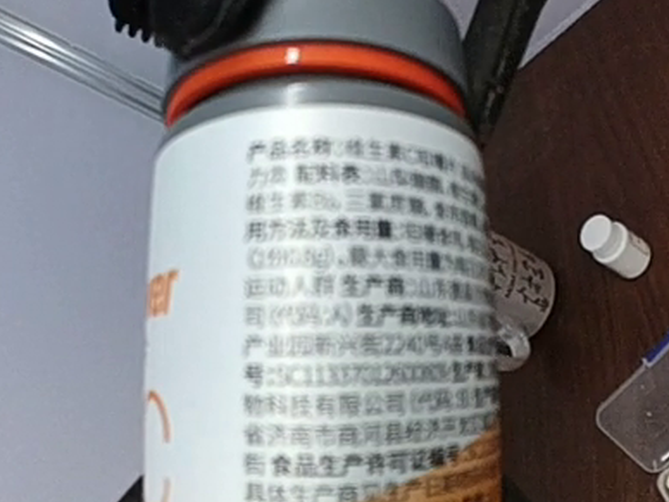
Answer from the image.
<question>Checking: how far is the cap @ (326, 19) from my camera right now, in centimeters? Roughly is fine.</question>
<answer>7 cm</answer>
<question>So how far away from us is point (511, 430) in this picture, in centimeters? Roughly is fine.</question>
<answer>48 cm</answer>
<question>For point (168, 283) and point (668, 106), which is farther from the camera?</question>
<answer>point (668, 106)</answer>
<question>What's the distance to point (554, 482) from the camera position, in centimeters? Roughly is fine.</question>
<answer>41 cm</answer>
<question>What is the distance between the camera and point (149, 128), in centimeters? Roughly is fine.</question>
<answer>83 cm</answer>
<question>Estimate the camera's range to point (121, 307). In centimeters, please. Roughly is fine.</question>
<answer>68 cm</answer>
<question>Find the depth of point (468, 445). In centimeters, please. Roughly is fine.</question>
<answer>7 cm</answer>
